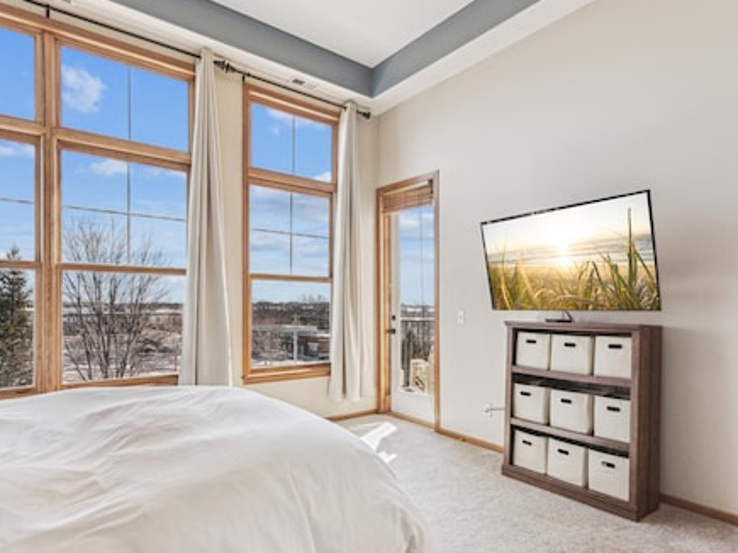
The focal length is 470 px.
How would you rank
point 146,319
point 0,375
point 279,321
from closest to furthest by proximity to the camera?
1. point 0,375
2. point 146,319
3. point 279,321

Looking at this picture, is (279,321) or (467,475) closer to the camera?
(467,475)

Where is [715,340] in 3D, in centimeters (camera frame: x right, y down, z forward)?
(192, 36, 256)

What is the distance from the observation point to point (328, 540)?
1162mm

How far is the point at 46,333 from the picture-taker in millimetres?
3180

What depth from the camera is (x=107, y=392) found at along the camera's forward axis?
6.67 ft

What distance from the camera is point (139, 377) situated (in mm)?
3555

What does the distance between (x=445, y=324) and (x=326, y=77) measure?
2.47 m

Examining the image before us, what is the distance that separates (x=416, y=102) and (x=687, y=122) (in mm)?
2440

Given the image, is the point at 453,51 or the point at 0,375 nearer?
the point at 0,375

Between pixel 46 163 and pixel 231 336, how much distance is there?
1.78m

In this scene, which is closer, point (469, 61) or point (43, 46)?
point (43, 46)

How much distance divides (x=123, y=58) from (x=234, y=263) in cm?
172

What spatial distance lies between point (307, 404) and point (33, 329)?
222 centimetres

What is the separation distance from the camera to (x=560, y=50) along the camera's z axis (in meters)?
3.37

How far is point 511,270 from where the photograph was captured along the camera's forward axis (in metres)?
3.24

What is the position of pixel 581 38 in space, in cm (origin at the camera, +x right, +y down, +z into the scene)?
(145, -162, 325)

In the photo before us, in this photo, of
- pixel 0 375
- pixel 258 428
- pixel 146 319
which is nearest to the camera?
pixel 258 428

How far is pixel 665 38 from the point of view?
2824mm

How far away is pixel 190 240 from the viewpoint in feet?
11.9

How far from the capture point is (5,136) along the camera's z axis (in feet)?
10.3

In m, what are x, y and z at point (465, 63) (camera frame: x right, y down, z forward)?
(0.81, -1.77, 3.99)

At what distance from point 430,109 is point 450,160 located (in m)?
0.60
